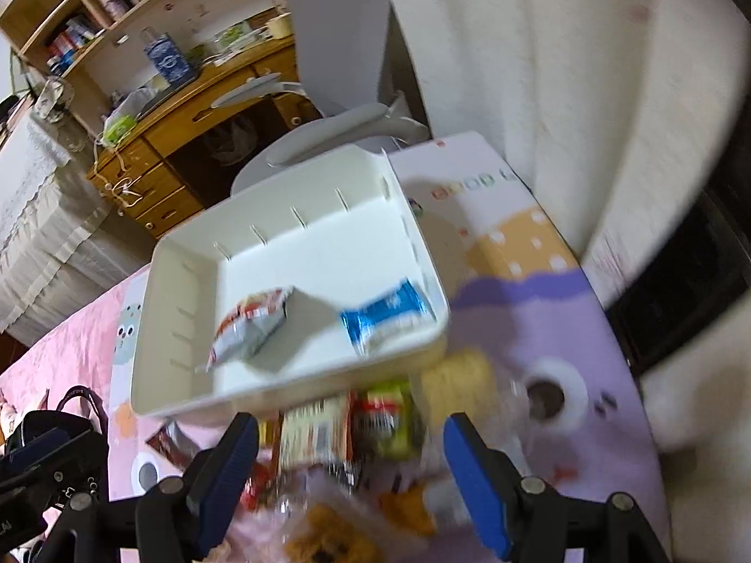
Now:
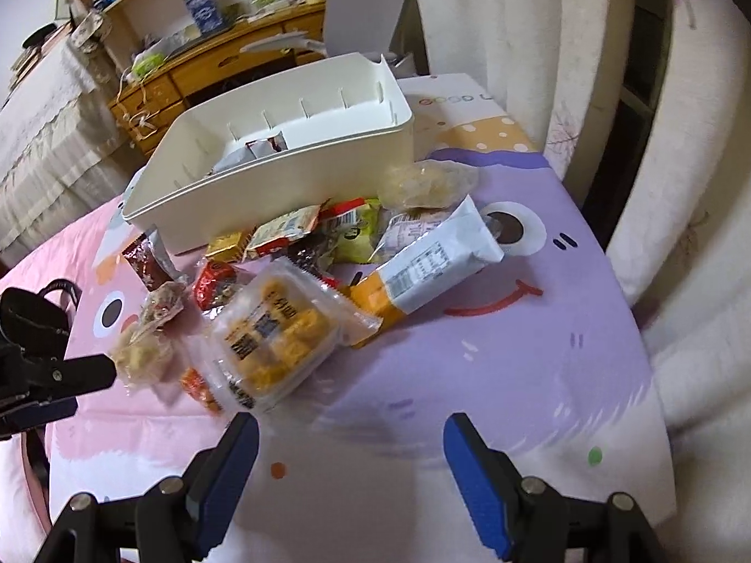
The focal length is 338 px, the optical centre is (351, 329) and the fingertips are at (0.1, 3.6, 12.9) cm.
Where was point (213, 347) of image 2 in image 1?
[272, 557]
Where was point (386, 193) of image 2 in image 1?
[420, 391]
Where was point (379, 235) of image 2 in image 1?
[417, 439]
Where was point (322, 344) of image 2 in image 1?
out of view
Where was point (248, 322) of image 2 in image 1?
[305, 551]
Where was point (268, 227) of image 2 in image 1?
[295, 430]
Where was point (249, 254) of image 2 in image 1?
[285, 468]
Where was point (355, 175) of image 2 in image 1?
[383, 372]
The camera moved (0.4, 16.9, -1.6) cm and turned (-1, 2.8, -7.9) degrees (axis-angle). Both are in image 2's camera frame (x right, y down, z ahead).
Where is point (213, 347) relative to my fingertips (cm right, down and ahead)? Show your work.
Same point in image 1: (272, 557)
Lens distortion: too large to triangulate
Depth ≈ 24.1 cm
Right of the camera ≈ -10.5 cm
Down from the camera ≈ 1.3 cm
From the fingertips = (right, down, depth) - fingertips = (-10.5, 1.3, 24.1) - (0.1, 3.6, 12.9) = (-10.6, -2.3, 11.2) cm
Between the fingers? no
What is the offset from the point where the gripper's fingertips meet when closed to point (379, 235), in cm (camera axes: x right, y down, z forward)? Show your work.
Same point in image 1: (417, 439)
Lens distortion: small
Corrected for the turn = (417, 439) rotated by (1, -2.8, 7.9) degrees = (385, 439)
Parallax in y = 439 - 235 = 204 px
Pixels from centre = 439 - 329 = 110 px
Depth = (focal length × move down - pixels from centre × move ahead) / parallax = (338 × 16.9 - 110 × (-1.6)) / 204 = (5712.2 - (-176)) / 204 = 5888.2 / 204 = 28.9 cm
Right of the camera ≈ 2.5 cm
Down from the camera ≈ -8.3 cm
From the fingertips = (right, down, depth) - fingertips = (2.5, -8.3, 28.9) - (0.1, 3.6, 12.9) = (2.4, -11.9, 16.0) cm
Between the fingers? no
